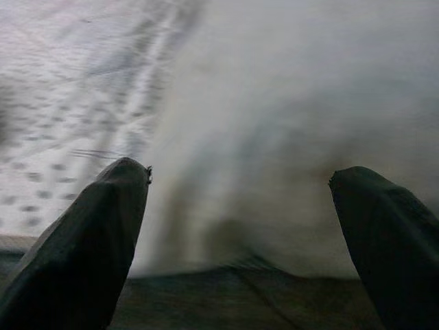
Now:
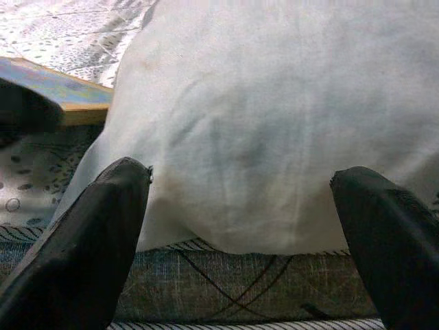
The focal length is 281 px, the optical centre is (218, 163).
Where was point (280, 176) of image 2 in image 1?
hidden
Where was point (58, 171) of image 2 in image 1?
hidden
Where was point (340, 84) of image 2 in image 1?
out of view
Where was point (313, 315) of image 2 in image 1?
out of view
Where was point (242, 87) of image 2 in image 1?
[322, 93]
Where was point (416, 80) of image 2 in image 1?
out of view
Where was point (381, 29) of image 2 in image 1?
out of view
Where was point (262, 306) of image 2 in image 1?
out of view
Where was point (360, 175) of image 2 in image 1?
on the gripper
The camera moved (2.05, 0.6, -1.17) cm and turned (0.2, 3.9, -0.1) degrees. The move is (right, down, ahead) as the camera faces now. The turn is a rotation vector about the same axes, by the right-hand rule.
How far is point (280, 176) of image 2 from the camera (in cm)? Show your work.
In image 1: hidden, so can't triangulate
Depth by eye ≈ 11.5 cm
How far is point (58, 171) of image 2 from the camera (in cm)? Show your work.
In image 1: hidden, so can't triangulate
Depth by eye ≈ 20.7 cm
